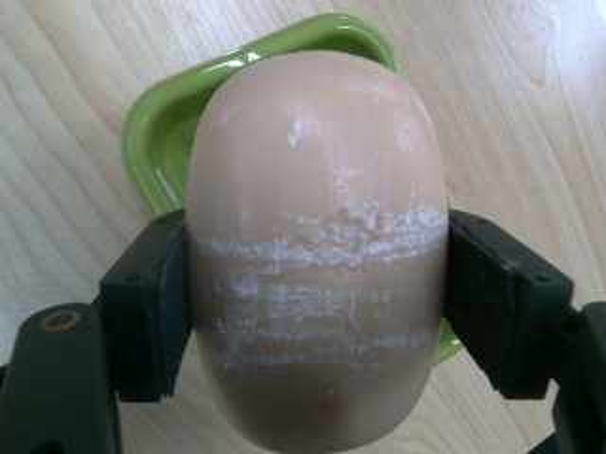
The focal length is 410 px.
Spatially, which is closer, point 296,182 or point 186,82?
point 296,182

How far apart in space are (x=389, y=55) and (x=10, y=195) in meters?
0.141

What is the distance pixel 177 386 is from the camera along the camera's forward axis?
0.551 feet

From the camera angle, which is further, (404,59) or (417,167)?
(404,59)

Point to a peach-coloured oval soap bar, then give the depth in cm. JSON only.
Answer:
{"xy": [317, 235], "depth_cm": 7.5}

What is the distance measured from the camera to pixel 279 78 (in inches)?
3.09

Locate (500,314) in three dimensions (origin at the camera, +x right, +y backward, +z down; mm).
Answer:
(36, -74, 16)

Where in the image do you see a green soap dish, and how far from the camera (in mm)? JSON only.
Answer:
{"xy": [178, 122], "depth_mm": 134}

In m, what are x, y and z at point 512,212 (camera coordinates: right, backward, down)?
(0.101, -0.199, -0.007)

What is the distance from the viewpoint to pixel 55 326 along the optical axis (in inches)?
2.55

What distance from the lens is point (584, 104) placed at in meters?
0.201

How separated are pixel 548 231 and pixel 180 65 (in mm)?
187

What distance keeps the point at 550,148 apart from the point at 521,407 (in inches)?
5.20

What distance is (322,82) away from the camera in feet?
0.256

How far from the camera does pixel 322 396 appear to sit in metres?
0.080

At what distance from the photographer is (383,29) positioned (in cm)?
17.1

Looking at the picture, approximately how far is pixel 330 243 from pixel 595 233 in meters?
0.203

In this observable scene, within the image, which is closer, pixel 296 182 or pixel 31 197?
pixel 296 182

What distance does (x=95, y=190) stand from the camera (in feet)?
0.493
